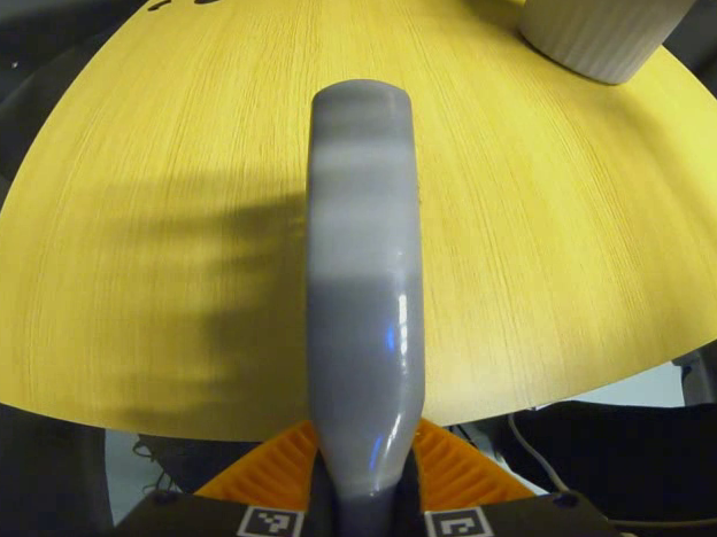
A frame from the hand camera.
Question: Determine whether the yellow desktop at (553, 211) is positioned farther from the camera than the grey broom at (364, 257). (yes/no)
Answer: yes

Question: Farther one, point (455, 79) or point (287, 483)?
Answer: Point (455, 79) is the farther one.

Question: So how far is the grey broom at (364, 257) from the yellow desktop at (553, 211)? Roughly is fine.
Answer: Best guess: 21 cm.

Question: Depth estimate for point (388, 1), please. Roughly is fine.
Answer: I'd estimate 34 cm.

Question: Point (653, 246) is how far from the camera? Roughly is fine.
Answer: Roughly 24 cm.

Question: Depth ordering question: point (483, 0) in front of point (402, 395) relative to the camera? (yes/no)
Answer: no

Question: From where this photo was taken, how far away is point (369, 131)? Roughly is fine.
Answer: Looks like 11 cm.

Question: How long would a straight line from point (388, 1) to point (483, 0) be? Roughly is fine.
Answer: It's about 16 cm.

